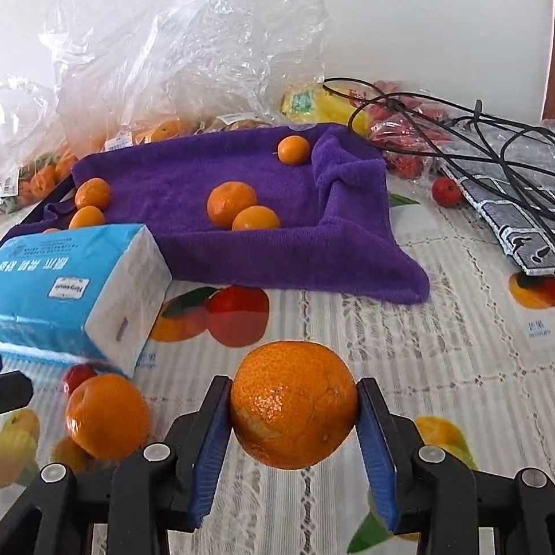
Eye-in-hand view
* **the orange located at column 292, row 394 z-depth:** 0.098 m.
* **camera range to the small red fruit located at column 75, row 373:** 0.172 m.
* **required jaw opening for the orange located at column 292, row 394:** 0.039 m.
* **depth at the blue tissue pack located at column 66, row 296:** 0.163 m.
